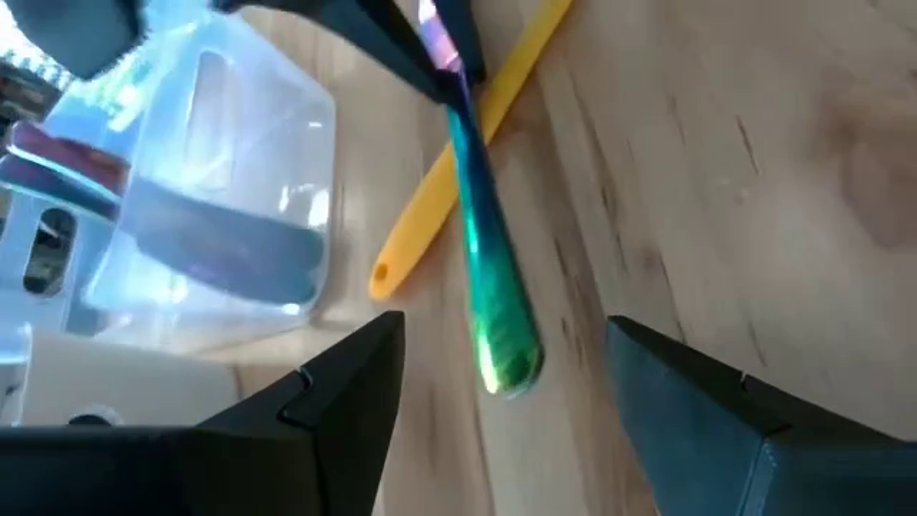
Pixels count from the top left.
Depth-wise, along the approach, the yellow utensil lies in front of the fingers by 6 cm.
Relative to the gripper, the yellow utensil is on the left.
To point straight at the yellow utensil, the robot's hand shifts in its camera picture up.
